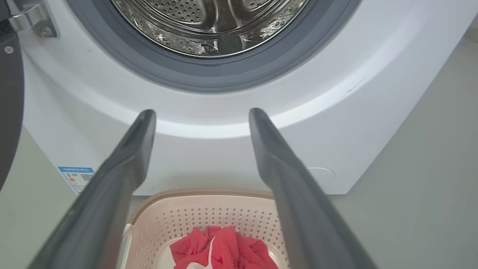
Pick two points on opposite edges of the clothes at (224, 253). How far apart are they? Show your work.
Actual size ≈ 18.4 cm
Opposite edges: (171, 253), (269, 253)
Size in pixels = 269 − 171 = 98 px
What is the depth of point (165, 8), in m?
0.670
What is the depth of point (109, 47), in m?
0.309
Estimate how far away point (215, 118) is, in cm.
38.7
